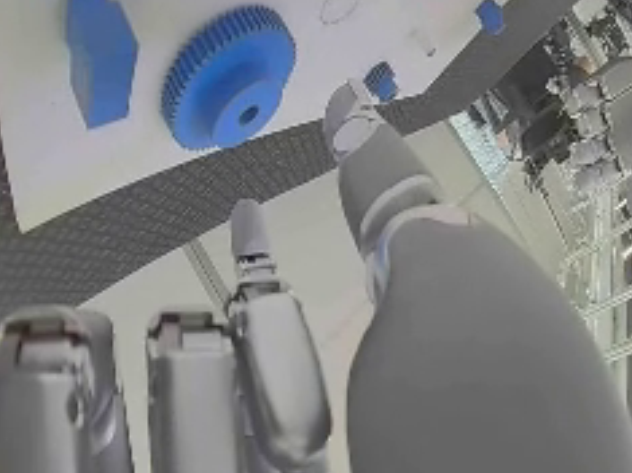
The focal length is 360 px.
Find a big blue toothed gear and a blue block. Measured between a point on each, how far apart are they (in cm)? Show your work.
Big blue toothed gear: pixel (232, 73), depth: about 12.5 cm
Blue block: pixel (103, 47), depth: about 6.5 cm
Difference across the image: about 2.4 cm
Depth difference = 12.5 - 6.5 = 6.0 cm
Straight-line distance = sqrt(difference across the image^2 + depth difference^2) = sqrt(2.4^2 + 6.0^2) = 6.5 cm
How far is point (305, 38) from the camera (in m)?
0.17
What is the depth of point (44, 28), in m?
0.07
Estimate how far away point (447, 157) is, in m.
1.33
